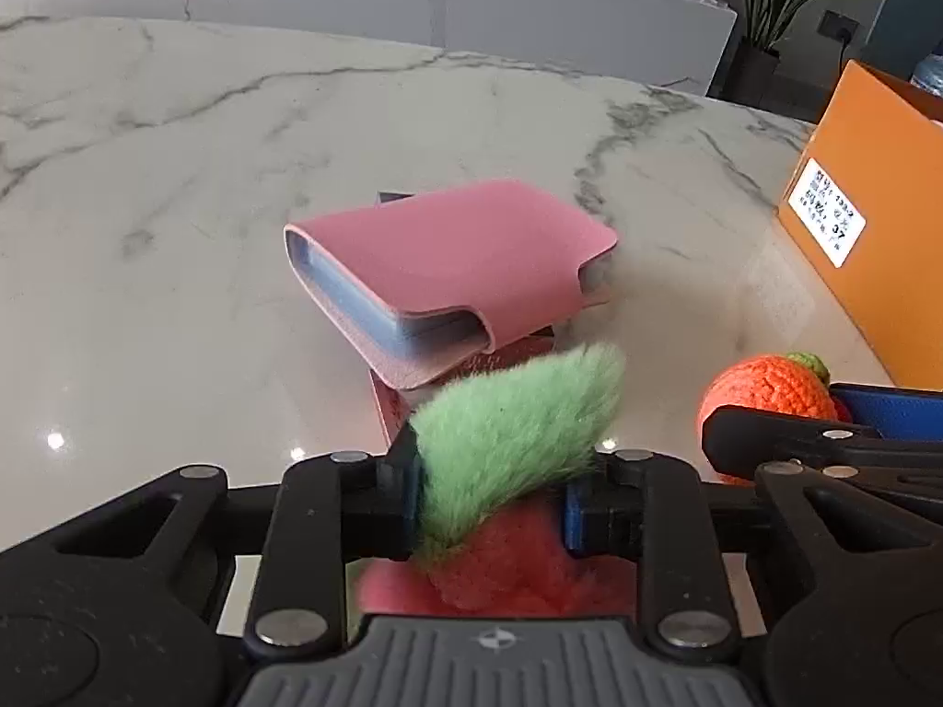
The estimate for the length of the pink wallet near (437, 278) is one hundred four millimetres.
